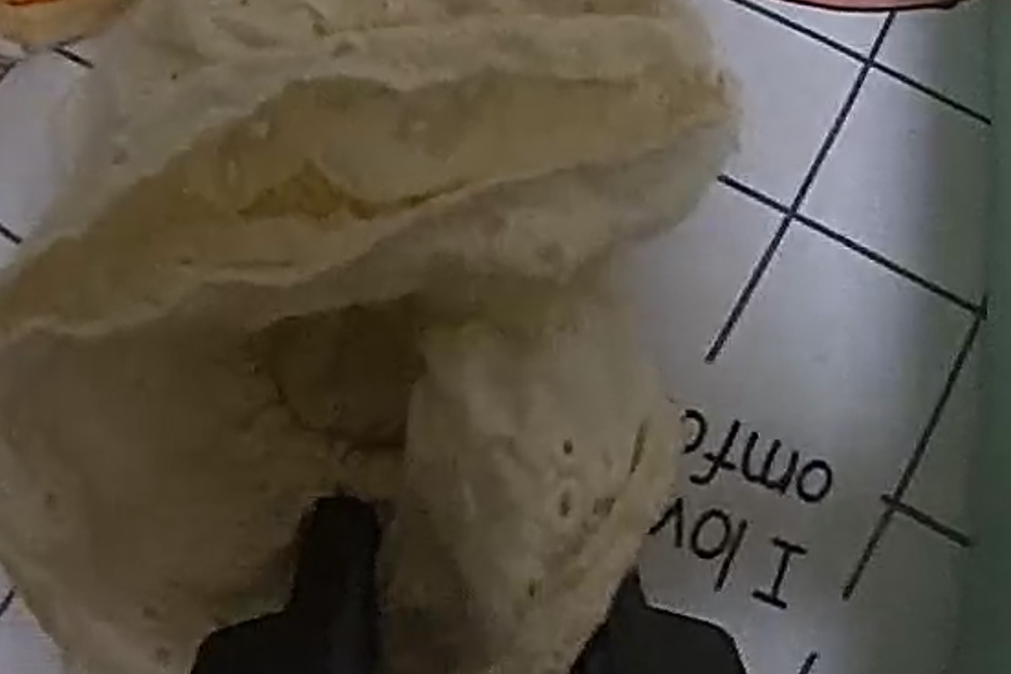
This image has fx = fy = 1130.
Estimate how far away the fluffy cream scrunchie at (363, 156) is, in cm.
11.0
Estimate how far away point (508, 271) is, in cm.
10.2
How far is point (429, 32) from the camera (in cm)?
10.5
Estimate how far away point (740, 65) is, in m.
0.16
